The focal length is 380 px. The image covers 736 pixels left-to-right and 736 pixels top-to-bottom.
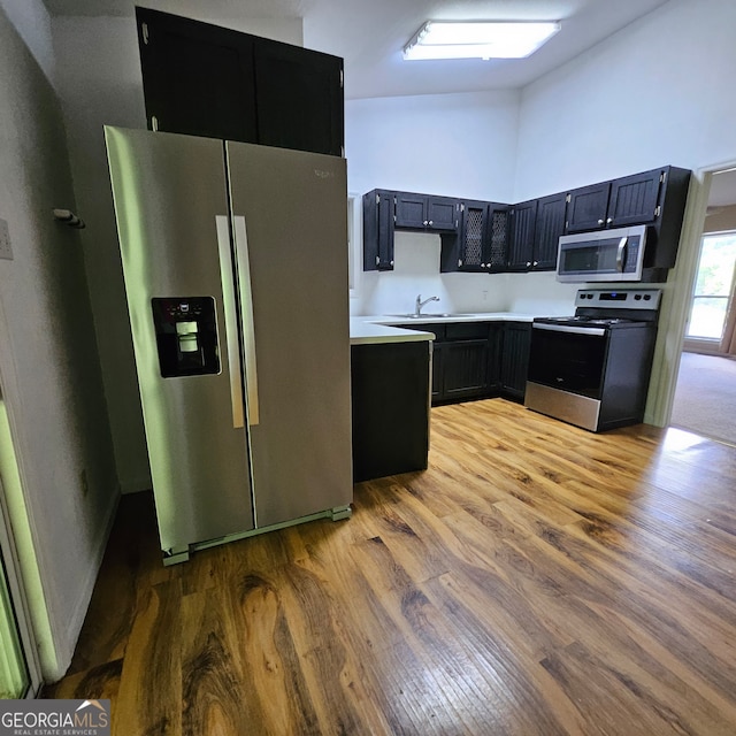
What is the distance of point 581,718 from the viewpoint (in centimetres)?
110

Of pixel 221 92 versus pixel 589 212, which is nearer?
pixel 221 92

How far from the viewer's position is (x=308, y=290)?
5.63 ft

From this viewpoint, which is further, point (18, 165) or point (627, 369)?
point (627, 369)

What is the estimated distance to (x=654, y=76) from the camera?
10.4 ft

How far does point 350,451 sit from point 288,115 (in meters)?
1.70

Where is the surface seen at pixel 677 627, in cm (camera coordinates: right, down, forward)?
(113, 95, 139)

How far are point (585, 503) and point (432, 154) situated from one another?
3.72 meters

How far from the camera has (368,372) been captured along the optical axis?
7.36 ft

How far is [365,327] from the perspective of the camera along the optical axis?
8.51ft

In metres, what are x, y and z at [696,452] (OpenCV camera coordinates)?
(2.45, 0.63, 2.85)

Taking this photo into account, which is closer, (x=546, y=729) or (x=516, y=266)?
(x=546, y=729)

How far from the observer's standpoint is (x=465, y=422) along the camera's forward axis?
3.50m

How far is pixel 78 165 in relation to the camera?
198cm

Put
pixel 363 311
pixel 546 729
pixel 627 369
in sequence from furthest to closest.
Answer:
pixel 363 311, pixel 627 369, pixel 546 729

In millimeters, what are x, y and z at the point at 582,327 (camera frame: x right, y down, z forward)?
(1817, -346, 3232)

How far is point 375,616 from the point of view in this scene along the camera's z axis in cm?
144

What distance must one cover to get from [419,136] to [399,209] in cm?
94

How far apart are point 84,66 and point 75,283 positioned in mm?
1120

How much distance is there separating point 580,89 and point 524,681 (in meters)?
4.78

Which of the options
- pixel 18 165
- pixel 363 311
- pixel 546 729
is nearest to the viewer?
pixel 546 729

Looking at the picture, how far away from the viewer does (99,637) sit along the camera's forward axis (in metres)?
1.36

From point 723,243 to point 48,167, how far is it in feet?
29.8
